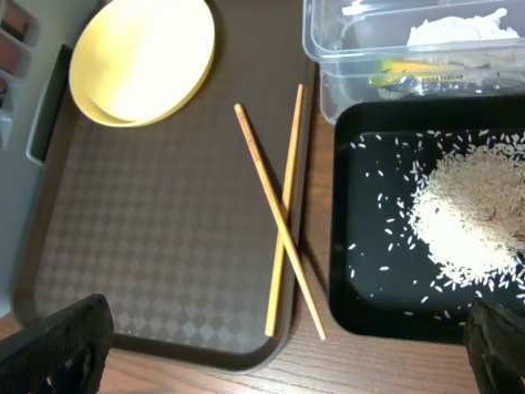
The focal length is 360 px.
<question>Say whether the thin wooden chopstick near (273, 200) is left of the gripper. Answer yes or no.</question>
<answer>yes</answer>
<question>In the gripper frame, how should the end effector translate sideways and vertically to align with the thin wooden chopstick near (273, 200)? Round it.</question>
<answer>Go 0.01 m left and 0.07 m down.</answer>
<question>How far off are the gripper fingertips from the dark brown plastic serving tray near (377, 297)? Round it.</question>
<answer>It measures 0.22 m.</answer>
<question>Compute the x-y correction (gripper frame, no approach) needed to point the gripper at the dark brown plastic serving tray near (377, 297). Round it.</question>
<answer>Shift 0.08 m right and 0.13 m down.</answer>
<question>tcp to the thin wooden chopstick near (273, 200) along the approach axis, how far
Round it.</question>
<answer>I'd say 0.23 m.</answer>
